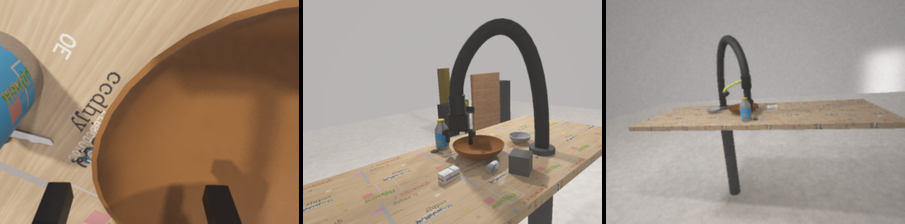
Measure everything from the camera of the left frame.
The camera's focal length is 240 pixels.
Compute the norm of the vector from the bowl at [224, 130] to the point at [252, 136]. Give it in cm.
Somewhere around 2.2 centimetres.
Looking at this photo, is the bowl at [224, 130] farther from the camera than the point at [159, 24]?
Yes
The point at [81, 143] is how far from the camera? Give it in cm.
Looks like 18.3 centimetres.
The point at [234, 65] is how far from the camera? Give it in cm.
Roughly 14.3 centimetres.
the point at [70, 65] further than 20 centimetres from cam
No
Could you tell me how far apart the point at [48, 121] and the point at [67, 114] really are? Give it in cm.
I get 1.7 centimetres.
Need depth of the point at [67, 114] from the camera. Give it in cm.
I'd estimate 16.7 centimetres.
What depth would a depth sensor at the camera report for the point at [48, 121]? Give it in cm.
Roughly 17.1 centimetres.
